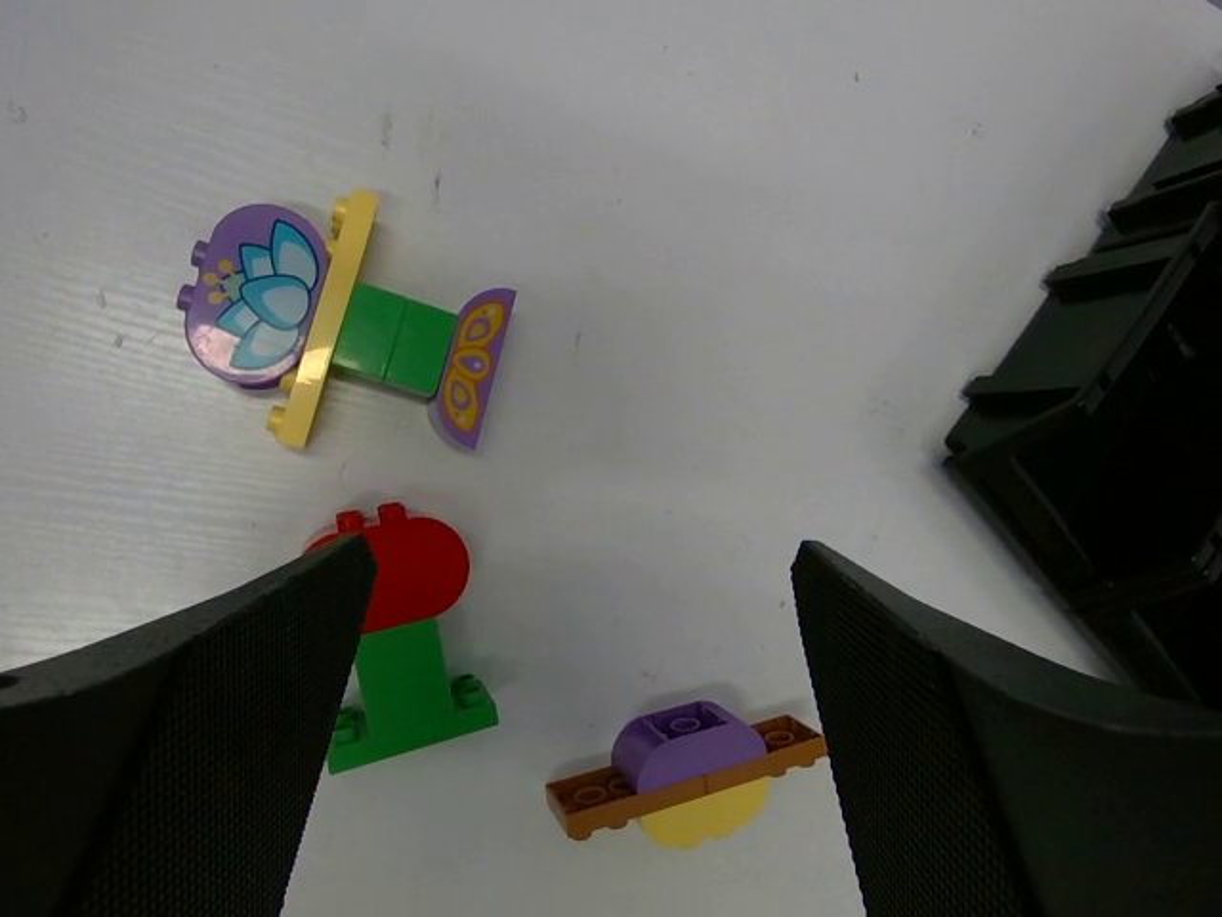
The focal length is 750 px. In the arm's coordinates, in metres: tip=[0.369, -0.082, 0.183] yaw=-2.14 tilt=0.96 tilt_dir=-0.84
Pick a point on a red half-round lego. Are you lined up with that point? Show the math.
Red half-round lego: pixel (422, 554)
Spot straight below the gripper: (447, 515)
Offset right in the picture ~ -0.013 m
Offset up in the picture ~ -0.013 m
Picture right, in the arm's axes = (cos(yaw), sin(yaw)) = (cos(-2.14), sin(-2.14)) = (-0.539, -0.842)
Picture up, in the arm's axes = (-sin(yaw), cos(yaw)) = (0.842, -0.539)
Move = offset right * picture right + offset up * picture up = -0.013 * (-0.539, -0.842) + (-0.013) * (0.842, -0.539) = (-0.004, 0.018) m
New position = tip + move = (0.369, -0.082) + (-0.004, 0.018) = (0.365, -0.064) m
Distance to move = sqrt((-0.004)**2 + 0.018**2) = 0.018 m
Lined up (within 0.02 m)? 0.018 < 0.02, so yes
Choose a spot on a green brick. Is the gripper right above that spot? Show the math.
Green brick: pixel (426, 329)
Spot straight below the gripper: (447, 515)
Offset right in the picture ~ -0.014 m
Offset up in the picture ~ 0.070 m
Picture right, in the arm's axes = (cos(yaw), sin(yaw)) = (cos(-2.14), sin(-2.14)) = (-0.539, -0.842)
Picture up, in the arm's axes = (-sin(yaw), cos(yaw)) = (0.842, -0.539)
Move = offset right * picture right + offset up * picture up = -0.014 * (-0.539, -0.842) + 0.070 * (0.842, -0.539) = (0.066, -0.026) m
New position = tip + move = (0.369, -0.082) + (0.066, -0.026) = (0.435, -0.108) m
Distance to move = sqrt(0.066**2 + (-0.026)**2) = 0.071 m
Lined up (within 0.02 m)? 0.071 >= 0.02, so no
